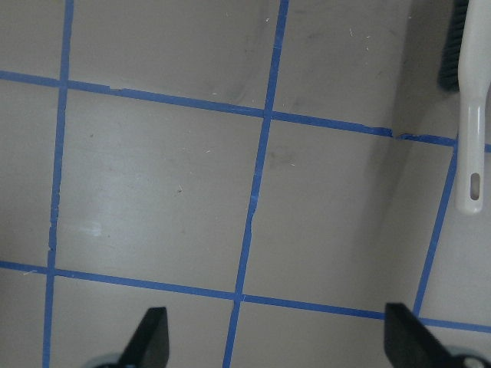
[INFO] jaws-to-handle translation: 8.5 inches to the right, then 3.7 inches up, then 8.5 inches forward
